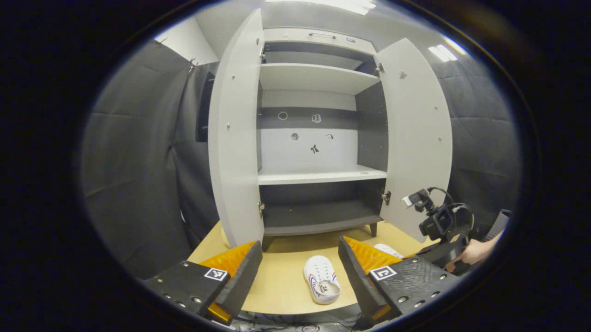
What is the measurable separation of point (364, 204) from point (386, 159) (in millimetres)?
267

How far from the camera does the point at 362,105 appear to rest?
0.594 metres

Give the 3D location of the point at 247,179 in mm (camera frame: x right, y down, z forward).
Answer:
(-106, 30, 307)

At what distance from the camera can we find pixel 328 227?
467mm

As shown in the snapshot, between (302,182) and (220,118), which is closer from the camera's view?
(220,118)

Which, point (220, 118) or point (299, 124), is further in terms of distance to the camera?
point (299, 124)

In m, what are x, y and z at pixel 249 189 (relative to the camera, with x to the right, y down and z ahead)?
(-0.106, 0.057, 0.315)

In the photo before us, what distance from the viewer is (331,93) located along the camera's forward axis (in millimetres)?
622

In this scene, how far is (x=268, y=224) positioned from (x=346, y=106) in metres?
0.694

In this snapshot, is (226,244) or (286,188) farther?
(286,188)

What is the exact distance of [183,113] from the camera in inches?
25.81

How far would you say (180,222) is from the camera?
618mm

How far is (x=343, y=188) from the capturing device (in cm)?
71.0

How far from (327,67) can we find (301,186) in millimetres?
587

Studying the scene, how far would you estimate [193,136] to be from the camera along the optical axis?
69.8cm

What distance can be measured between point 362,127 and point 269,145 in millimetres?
444

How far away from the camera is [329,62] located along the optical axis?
1.821 ft

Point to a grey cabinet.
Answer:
(318,175)
